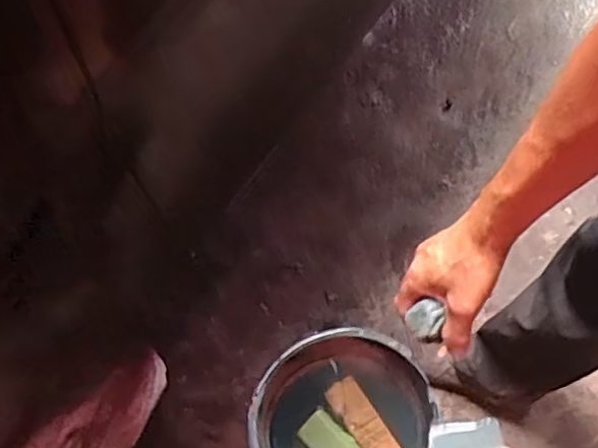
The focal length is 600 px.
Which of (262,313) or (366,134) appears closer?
(262,313)

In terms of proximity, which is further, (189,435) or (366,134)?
(366,134)

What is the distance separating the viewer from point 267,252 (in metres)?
1.159

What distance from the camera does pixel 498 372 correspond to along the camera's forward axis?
89.1cm

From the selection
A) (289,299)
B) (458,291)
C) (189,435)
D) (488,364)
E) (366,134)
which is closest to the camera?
(458,291)

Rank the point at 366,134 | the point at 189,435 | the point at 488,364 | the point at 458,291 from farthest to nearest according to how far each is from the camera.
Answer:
the point at 366,134 > the point at 189,435 > the point at 488,364 > the point at 458,291

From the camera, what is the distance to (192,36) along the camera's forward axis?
89.4 cm

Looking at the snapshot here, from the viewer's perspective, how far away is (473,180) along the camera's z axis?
124.8 centimetres

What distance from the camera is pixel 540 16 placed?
4.717 feet

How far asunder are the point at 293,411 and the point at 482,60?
925mm

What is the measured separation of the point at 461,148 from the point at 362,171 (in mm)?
230

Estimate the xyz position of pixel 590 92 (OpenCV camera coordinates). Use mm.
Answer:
(178, -80, 368)

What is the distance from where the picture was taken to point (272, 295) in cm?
113.4

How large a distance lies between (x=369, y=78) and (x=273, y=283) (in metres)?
0.548

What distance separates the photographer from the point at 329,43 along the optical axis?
1062mm

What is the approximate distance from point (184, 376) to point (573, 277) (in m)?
0.658

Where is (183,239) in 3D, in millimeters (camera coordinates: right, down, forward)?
(-212, 28, 1117)

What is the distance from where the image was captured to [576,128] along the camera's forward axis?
15.78 inches

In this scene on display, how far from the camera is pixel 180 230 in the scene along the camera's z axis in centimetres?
111.0

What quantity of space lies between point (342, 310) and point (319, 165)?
0.300 meters

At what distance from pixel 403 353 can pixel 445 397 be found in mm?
239

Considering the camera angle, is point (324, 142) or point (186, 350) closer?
point (186, 350)

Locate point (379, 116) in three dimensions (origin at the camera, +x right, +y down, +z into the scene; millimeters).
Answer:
(179, -238, 1340)
